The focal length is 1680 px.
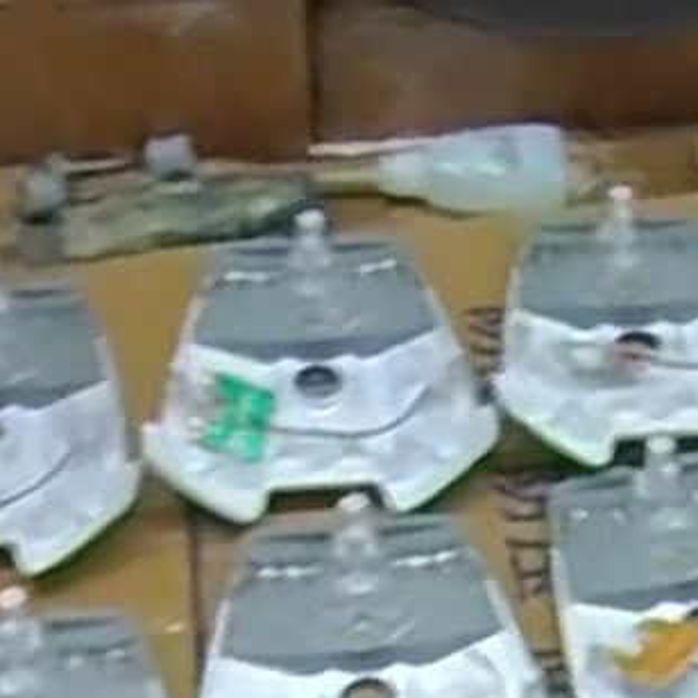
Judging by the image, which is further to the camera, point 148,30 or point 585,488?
point 148,30

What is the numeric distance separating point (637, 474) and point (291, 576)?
0.108 meters

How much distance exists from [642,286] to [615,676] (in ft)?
0.485

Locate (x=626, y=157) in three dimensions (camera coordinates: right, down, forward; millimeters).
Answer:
(103, -71, 617)

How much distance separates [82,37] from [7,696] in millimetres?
225

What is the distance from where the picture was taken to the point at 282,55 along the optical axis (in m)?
0.584

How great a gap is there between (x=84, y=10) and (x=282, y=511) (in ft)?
0.605

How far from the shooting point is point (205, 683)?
18.47 inches

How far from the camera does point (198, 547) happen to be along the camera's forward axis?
50.8 cm

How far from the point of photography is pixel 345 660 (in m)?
0.473

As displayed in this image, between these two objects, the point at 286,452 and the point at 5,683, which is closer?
the point at 5,683

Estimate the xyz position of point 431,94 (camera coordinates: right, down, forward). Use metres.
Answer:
(0.030, -0.094, 0.615)

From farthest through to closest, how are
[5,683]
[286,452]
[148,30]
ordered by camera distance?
[148,30]
[286,452]
[5,683]

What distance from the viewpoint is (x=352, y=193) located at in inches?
23.41

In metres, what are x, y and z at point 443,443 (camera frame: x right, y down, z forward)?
(0.029, 0.029, 0.515)

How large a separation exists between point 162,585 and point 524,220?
0.602ft

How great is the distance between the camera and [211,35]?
0.571 m

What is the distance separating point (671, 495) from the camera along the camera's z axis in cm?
50.0

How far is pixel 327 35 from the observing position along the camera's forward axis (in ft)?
1.948

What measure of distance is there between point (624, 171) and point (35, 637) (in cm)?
27.5

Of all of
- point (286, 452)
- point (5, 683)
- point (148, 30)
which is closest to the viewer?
point (5, 683)

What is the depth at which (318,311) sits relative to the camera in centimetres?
55.8

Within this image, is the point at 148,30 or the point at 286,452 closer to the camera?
the point at 286,452
